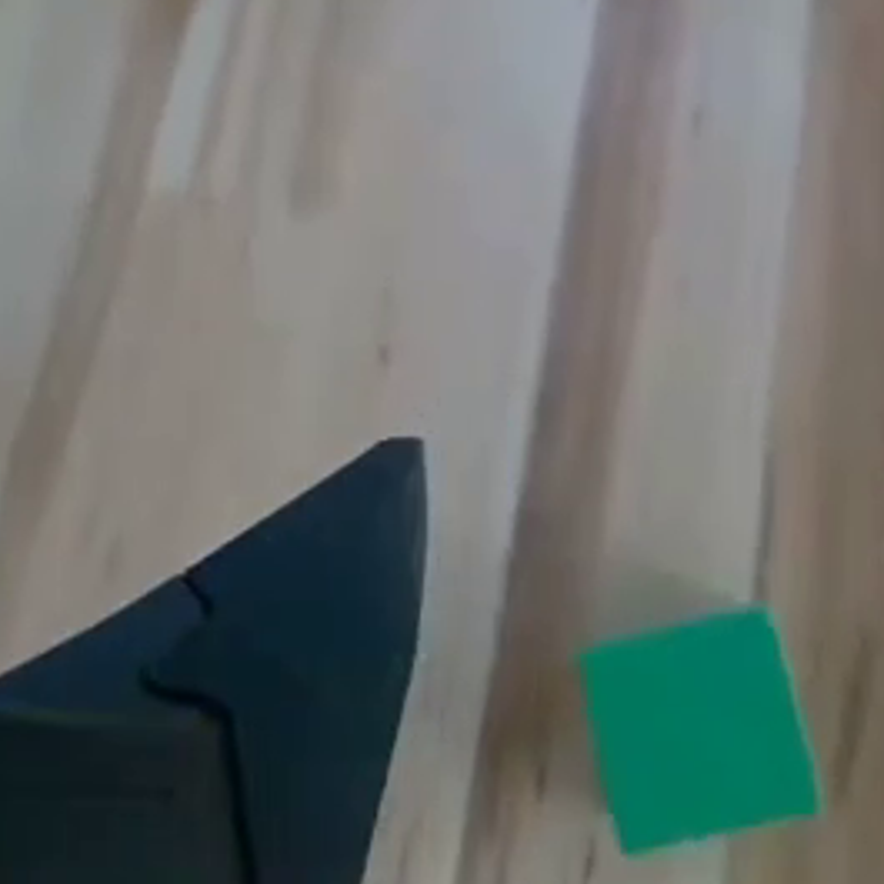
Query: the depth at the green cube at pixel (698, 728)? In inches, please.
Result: 6.3 in.
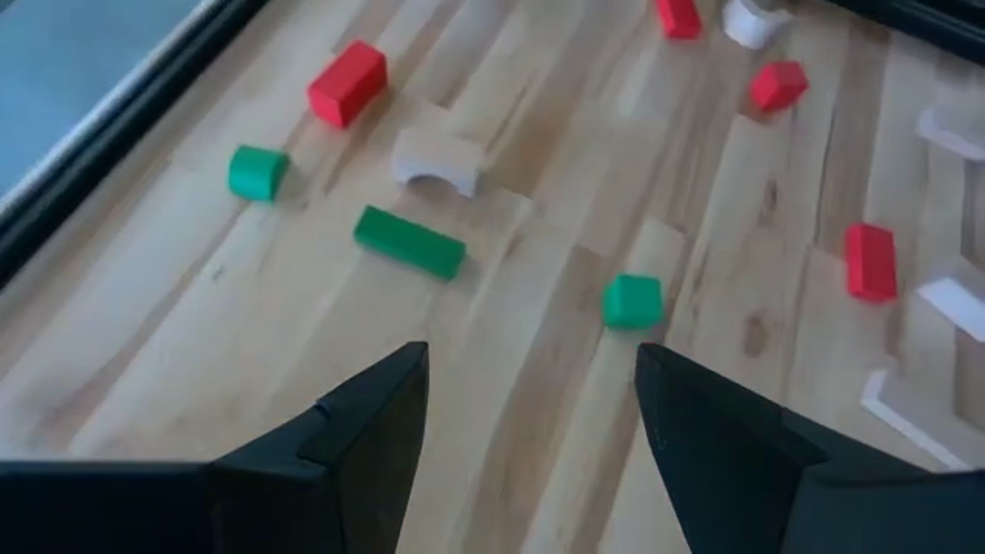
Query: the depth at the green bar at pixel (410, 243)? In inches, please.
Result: 13.7 in.
